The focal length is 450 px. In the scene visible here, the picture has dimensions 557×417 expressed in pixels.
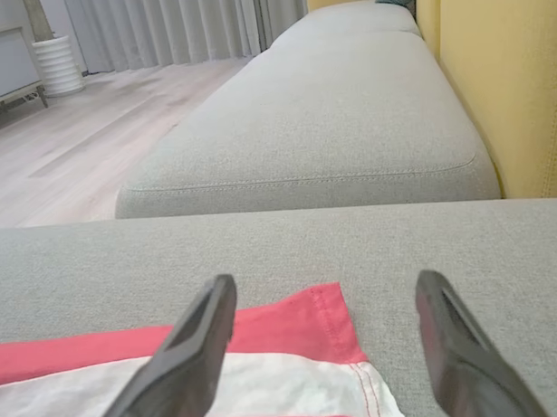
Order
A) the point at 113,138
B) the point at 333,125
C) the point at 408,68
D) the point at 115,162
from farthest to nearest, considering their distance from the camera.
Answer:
the point at 113,138, the point at 115,162, the point at 408,68, the point at 333,125

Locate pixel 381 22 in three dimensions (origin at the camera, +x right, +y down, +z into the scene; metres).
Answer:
(0.391, -0.701, 1.719)

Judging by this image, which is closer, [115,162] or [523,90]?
[523,90]

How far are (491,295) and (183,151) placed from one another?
0.538m

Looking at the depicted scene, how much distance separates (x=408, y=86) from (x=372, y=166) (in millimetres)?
323

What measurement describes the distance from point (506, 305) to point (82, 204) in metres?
1.502

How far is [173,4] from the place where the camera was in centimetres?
378.5

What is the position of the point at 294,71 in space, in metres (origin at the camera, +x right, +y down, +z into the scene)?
(0.040, -0.313, 1.062)

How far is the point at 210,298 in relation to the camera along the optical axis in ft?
0.323

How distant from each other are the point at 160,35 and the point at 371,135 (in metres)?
3.694

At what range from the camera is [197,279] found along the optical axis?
339mm

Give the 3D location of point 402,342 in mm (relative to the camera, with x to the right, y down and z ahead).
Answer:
(71, 77, 244)

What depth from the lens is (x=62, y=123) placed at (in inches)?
104.91

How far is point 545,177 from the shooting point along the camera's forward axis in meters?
0.503

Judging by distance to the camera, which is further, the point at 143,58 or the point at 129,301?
the point at 143,58

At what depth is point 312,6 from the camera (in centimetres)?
275.6

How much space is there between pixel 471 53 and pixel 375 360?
767mm

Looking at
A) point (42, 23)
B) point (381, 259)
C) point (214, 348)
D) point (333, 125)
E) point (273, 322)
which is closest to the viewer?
point (214, 348)

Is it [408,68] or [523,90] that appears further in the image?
[408,68]

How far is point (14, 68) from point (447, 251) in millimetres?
3193

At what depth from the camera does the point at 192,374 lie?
0.080 metres

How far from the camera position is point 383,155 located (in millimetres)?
600

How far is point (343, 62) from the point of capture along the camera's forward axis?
1062 mm
